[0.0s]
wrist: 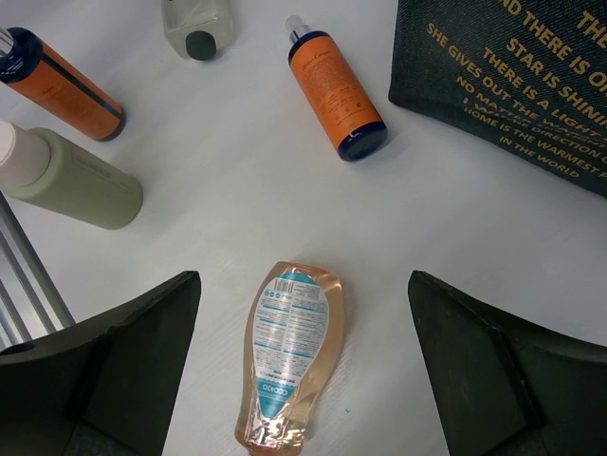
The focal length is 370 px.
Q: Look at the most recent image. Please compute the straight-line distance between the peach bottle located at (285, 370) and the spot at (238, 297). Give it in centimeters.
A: about 10.3cm
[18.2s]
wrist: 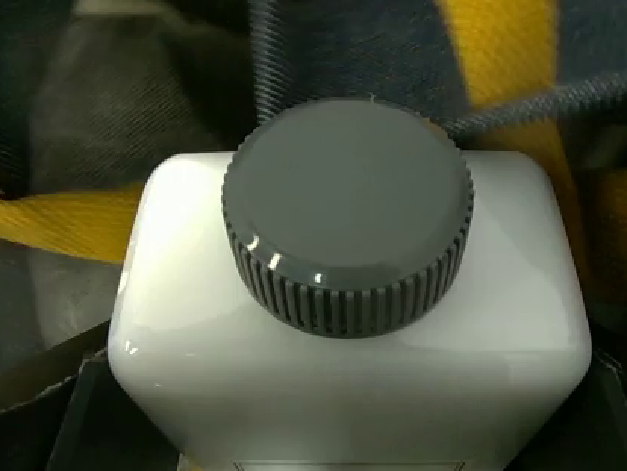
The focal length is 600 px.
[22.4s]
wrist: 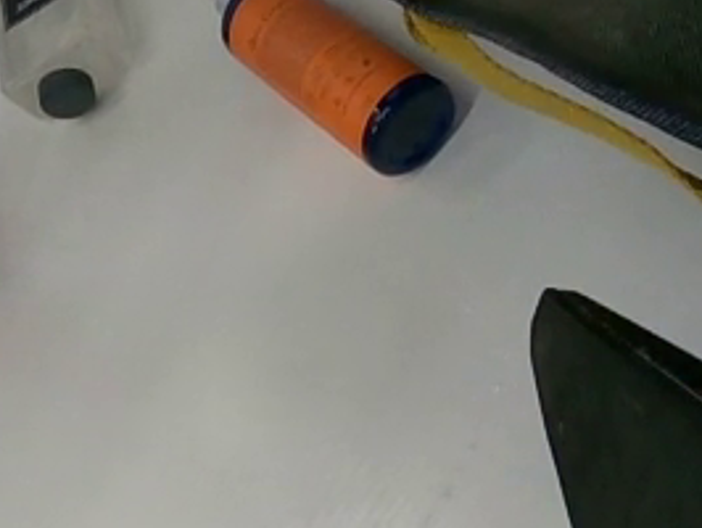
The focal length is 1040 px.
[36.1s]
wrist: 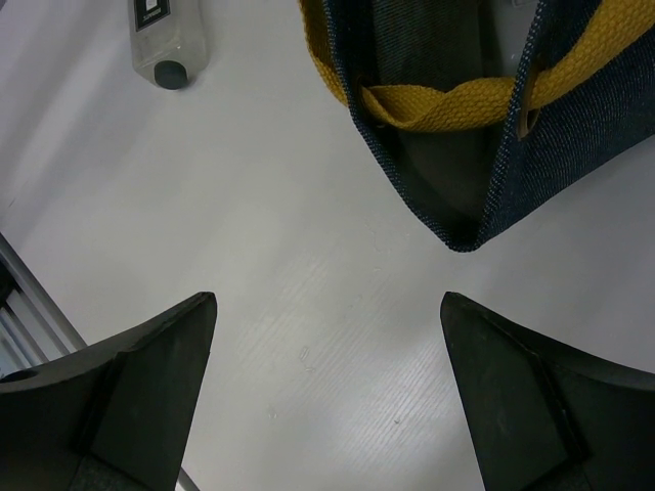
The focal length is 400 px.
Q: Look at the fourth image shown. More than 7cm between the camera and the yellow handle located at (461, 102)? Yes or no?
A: yes
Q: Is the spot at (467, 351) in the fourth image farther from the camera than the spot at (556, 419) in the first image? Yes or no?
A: yes
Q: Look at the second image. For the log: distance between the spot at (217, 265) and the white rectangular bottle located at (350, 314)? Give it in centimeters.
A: about 2.7cm
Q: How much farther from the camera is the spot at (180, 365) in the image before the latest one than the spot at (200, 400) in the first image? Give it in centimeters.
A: 18.1cm
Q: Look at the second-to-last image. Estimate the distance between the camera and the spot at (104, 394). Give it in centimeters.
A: about 57.1cm
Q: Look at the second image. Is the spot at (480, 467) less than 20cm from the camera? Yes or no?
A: yes
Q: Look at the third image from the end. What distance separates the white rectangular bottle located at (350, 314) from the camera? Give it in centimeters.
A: about 7.6cm
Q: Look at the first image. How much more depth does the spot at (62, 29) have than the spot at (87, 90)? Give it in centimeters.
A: about 12.1cm
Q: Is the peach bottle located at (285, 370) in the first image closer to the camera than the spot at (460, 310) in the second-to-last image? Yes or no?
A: yes
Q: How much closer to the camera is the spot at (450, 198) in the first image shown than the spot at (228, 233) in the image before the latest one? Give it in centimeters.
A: 19.4cm
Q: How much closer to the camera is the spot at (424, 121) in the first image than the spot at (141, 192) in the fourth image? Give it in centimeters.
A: 7.8cm
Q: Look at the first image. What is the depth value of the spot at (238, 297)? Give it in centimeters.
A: about 39.3cm
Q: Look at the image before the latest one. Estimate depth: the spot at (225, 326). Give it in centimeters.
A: about 55.2cm
